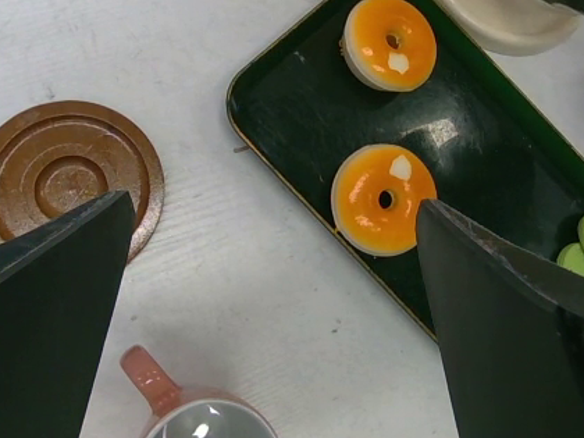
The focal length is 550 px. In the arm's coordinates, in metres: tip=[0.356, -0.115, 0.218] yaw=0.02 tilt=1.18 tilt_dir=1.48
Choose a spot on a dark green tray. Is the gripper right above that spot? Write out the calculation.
Dark green tray: pixel (502, 166)
Going straight down, the gripper lands at: (199, 260)
Gap right in the picture ≈ 0.220 m
Gap up in the picture ≈ 0.076 m
Picture right, in the arm's axes = (cos(yaw), sin(yaw)) = (cos(0.02), sin(0.02)) = (1.000, 0.020)
Picture up, in the arm's axes = (-sin(yaw), cos(yaw)) = (-0.020, 1.000)
Move = gap right * picture right + gap up * picture up = 0.220 * (1.000, 0.020) + 0.076 * (-0.020, 1.000) = (0.218, 0.080) m
New position = tip + move = (0.356, -0.115) + (0.218, 0.080) = (0.574, -0.035) m
Distance to move = sqrt(0.218^2 + 0.080^2) = 0.232 m
Lined up (within 0.02 m)? 0.232 >= 0.02, so no
